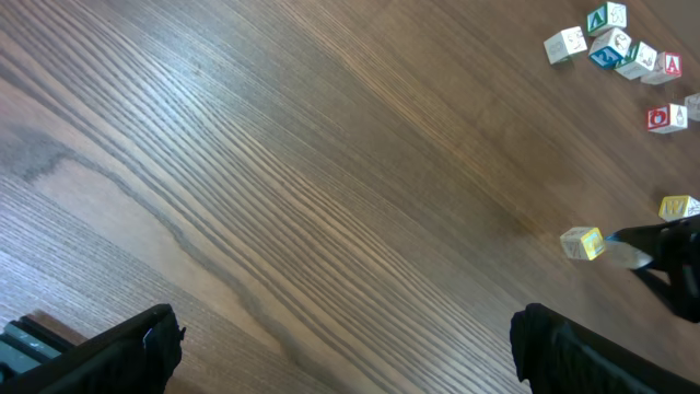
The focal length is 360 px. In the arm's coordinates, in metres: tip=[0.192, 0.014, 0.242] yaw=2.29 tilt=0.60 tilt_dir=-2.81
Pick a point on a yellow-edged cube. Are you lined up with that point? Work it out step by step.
Yellow-edged cube: at (583, 243)
Where the gripper would land, going straight down: (282, 256)
Error right in the picture ≈ 0.332 m
Error up in the picture ≈ 0.015 m
Picture right, in the arm's axes = (cos(yaw), sin(yaw)) = (cos(2.29), sin(2.29)) = (-0.659, 0.752)
Picture up, in the arm's axes = (-sin(yaw), cos(yaw)) = (-0.752, -0.659)
Move = error right × picture right + error up × picture up = 0.332 × (-0.659, 0.752) + 0.015 × (-0.752, -0.659) = (-0.230, 0.240) m
Target = tip + move = (0.192, 0.014) + (-0.230, 0.240) = (-0.038, 0.254) m
Length of the move = √((-0.230)² + 0.240²) = 0.332 m
Lined up (within 0.02 m)? 0.332 ≥ 0.02, so no
